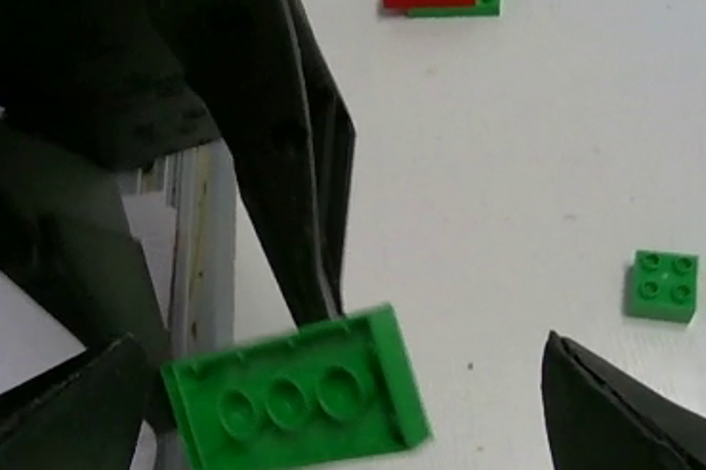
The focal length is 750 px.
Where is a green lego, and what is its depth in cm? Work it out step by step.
Pixel: (317, 394)
Opposite edges: (279, 336), (310, 462)
Apparent size = sqrt((310 - 279)**2 + (462 - 336)**2) = 130 px
Physical size ~ 3.1 cm
Distance = focal length * physical size / apparent size = 750 * 3.1 / 130 = 17.9 cm
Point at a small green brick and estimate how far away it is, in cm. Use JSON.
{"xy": [485, 6], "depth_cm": 50.9}
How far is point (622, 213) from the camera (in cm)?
43.1
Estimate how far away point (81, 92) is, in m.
0.17
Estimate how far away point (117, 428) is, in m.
0.13
